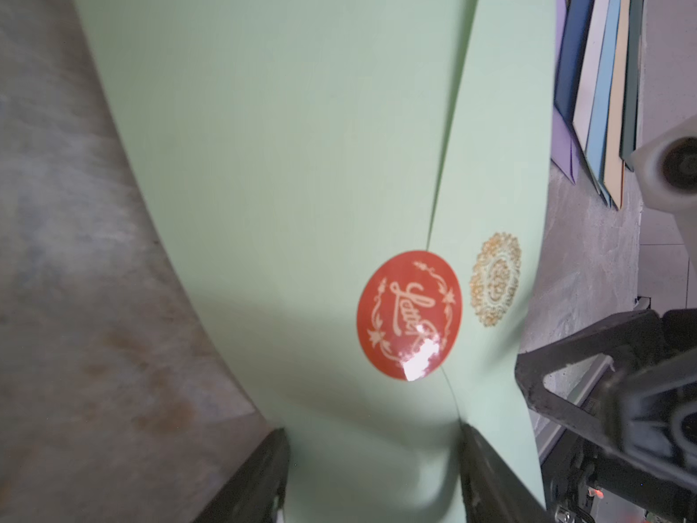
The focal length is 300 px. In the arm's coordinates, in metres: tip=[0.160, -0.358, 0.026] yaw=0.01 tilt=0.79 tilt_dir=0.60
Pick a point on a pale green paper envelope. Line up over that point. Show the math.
Pale green paper envelope: pixel (281, 100)
Where the gripper would land: (342, 410)
Gap right in the picture ≈ -0.033 m
Gap up in the picture ≈ 0.085 m
Picture right, in the arm's axes = (cos(yaw), sin(yaw)) = (cos(0.01), sin(0.01)) = (1.000, 0.010)
Picture up, in the arm's axes = (-sin(yaw), cos(yaw)) = (-0.010, 1.000)
Move = gap right × picture right + gap up × picture up = -0.033 × (1.000, 0.010) + 0.085 × (-0.010, 1.000) = (-0.034, 0.085) m
Goal = tip + move = (0.160, -0.358) + (-0.034, 0.085) = (0.126, -0.273) m
Length of the move = √((-0.034)² + 0.085²) = 0.092 m
Lined up to begin with (within 0.02 m)? 0.092 ≥ 0.02, so no
